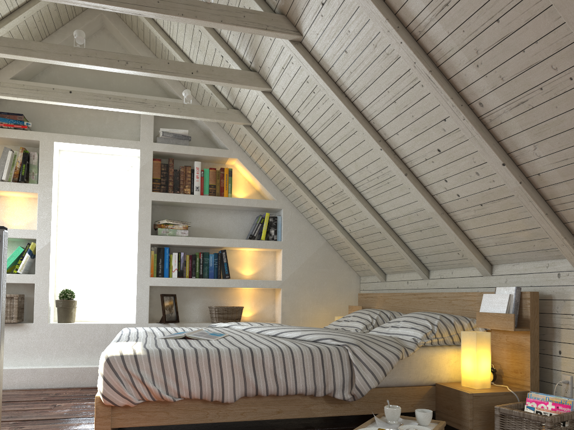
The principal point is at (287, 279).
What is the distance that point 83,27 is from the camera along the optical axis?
3686 mm

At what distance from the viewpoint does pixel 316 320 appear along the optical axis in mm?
4087

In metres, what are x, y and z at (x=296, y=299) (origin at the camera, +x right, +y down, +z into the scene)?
(0.08, 0.17, 4.05)

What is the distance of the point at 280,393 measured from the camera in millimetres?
2076

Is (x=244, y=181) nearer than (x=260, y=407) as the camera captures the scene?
No

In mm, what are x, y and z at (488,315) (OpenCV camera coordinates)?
(946, 172, 2314)

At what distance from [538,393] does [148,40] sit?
11.4 feet

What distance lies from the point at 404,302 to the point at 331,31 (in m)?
1.77

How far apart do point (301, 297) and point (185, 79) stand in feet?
6.37

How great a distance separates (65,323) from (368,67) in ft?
8.96

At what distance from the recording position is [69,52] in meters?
2.58

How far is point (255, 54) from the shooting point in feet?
8.89

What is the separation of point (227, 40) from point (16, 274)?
218cm

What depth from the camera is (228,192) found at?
395 centimetres

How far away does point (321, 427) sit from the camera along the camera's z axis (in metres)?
2.52

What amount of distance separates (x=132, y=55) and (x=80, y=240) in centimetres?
178

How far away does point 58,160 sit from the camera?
3.75 m

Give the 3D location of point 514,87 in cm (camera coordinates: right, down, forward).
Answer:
(77, -65, 166)

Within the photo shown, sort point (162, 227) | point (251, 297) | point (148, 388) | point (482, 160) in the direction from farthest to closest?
point (251, 297), point (162, 227), point (482, 160), point (148, 388)

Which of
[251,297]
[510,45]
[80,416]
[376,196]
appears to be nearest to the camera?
[510,45]

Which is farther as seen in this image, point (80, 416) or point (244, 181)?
point (244, 181)

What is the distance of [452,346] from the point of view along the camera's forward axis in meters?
2.38
